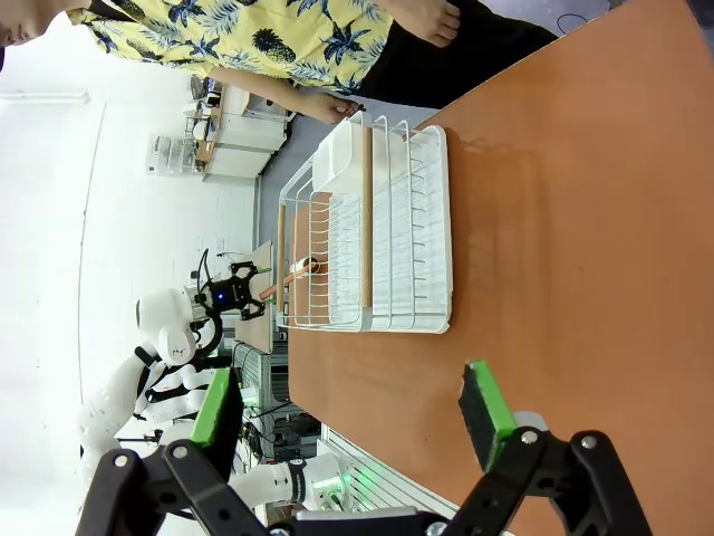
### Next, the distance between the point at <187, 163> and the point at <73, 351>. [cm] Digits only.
196.3

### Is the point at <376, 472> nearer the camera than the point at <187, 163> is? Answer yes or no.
yes

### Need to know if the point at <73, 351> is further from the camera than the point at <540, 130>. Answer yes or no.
yes

